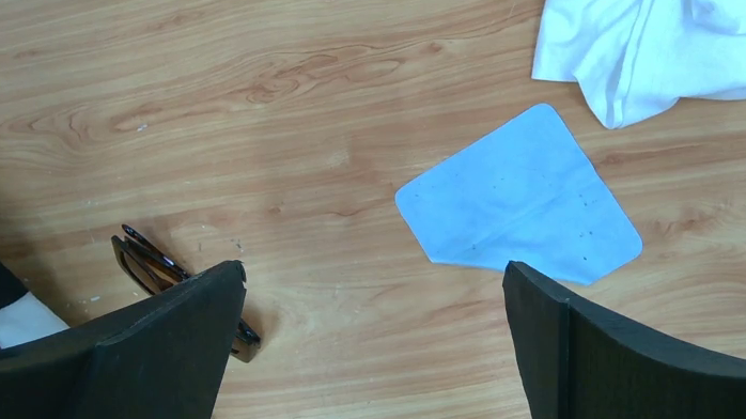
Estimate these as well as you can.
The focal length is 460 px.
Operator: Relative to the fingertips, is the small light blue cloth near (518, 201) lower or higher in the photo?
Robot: Higher.
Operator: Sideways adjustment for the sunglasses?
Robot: 18.2 centimetres to the left.
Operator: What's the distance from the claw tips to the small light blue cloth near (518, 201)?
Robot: 22.5 centimetres.
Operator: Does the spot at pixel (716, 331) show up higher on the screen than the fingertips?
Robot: No.
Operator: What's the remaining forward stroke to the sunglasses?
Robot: 12.4 centimetres.
